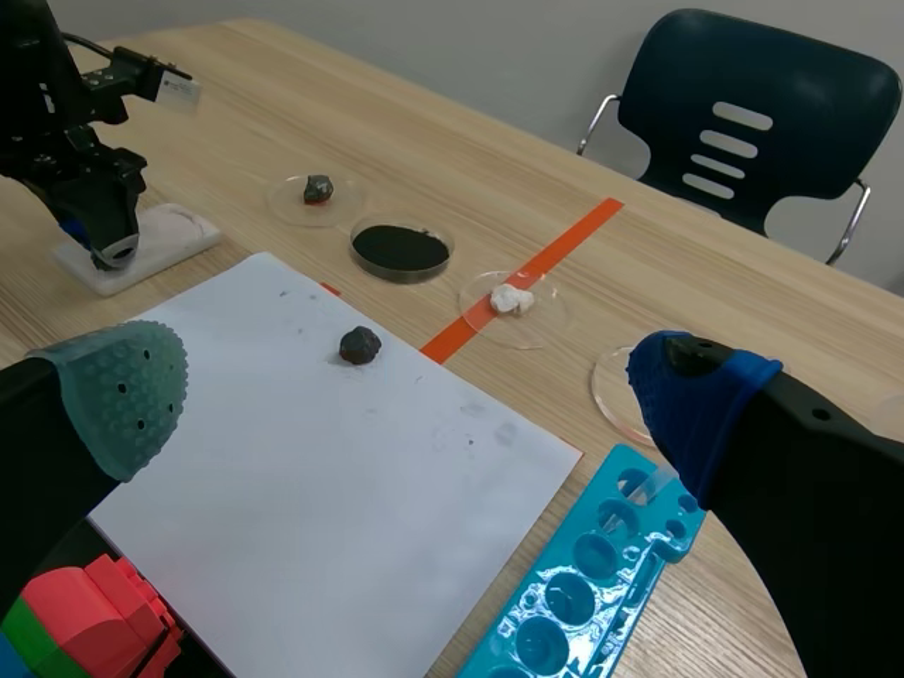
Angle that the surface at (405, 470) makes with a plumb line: 89°
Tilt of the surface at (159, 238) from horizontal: 4°
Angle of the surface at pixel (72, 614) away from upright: 72°
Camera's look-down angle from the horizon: 45°
